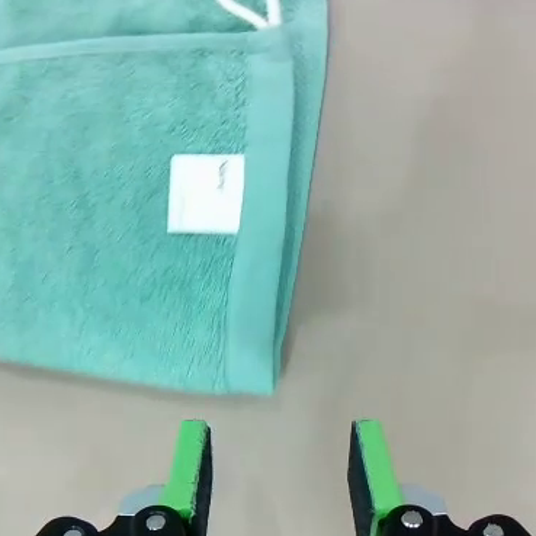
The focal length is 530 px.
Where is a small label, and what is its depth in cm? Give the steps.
Pixel: (206, 182)
Edge pixels: (205, 232), (207, 155)
Size in the image = sqrt((207 - 205)^2 + (232 - 155)^2) = 77 px
True size: about 3.4 cm
Depth = focal length * true size / size in the image = 530 * 3.4 / 77 = 23.4 cm
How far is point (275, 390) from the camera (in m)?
0.234
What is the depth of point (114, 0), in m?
0.211
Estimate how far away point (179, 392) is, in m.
0.240
